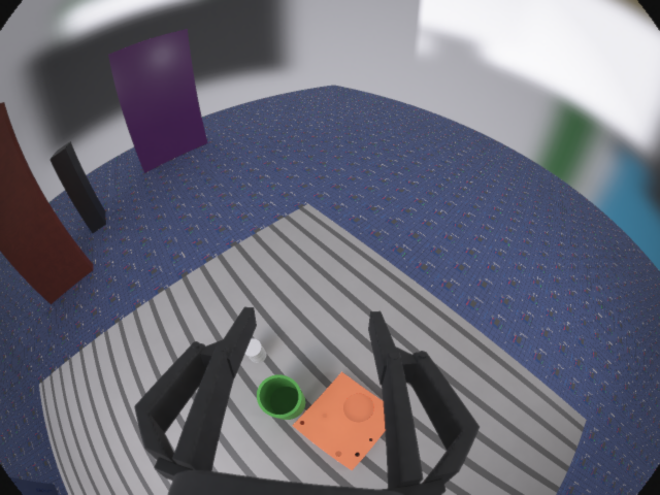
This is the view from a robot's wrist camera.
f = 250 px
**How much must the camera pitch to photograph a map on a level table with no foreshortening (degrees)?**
42 degrees

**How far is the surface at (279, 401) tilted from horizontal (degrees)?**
0 degrees

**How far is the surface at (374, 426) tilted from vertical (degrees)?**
90 degrees

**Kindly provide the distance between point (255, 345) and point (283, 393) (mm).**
97 mm

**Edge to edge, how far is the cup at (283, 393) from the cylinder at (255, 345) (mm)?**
55 mm

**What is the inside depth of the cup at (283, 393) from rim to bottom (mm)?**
76 mm

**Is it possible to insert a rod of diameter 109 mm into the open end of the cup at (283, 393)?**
No

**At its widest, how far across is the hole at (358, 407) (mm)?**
51 mm

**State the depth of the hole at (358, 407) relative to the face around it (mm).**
4 mm

